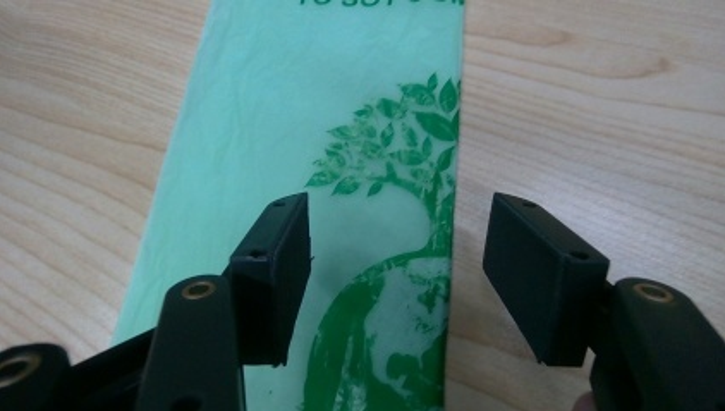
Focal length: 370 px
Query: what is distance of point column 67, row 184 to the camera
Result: It's 137 mm away.
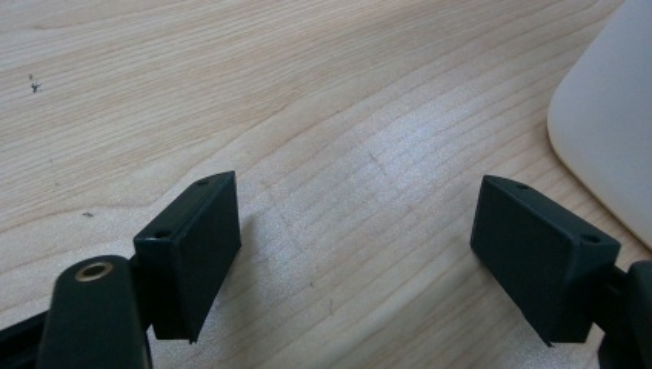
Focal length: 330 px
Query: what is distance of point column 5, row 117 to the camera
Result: It's 125 mm away.
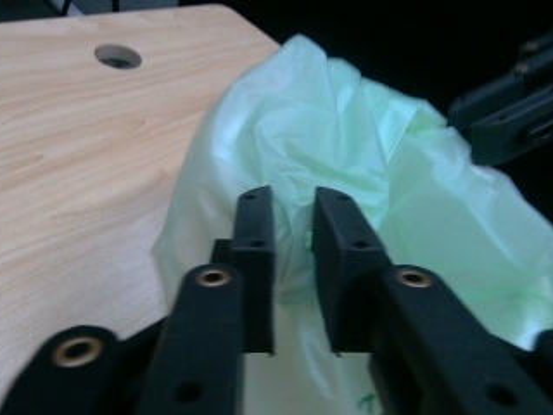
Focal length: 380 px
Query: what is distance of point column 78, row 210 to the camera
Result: It's 268 mm away.
